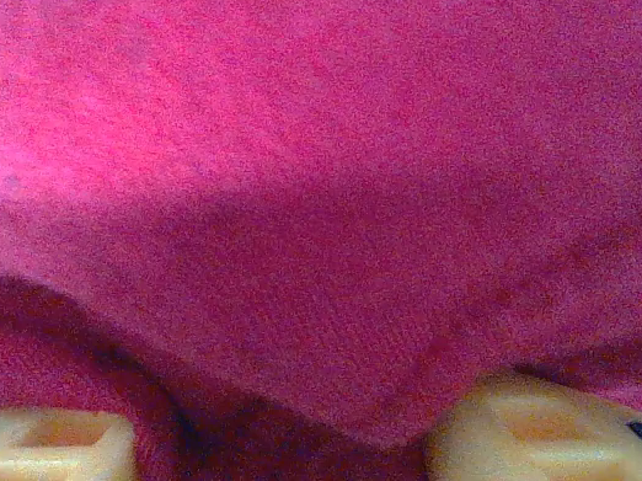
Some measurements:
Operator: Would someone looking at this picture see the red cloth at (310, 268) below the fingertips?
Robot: no
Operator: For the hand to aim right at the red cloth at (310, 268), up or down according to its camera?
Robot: up
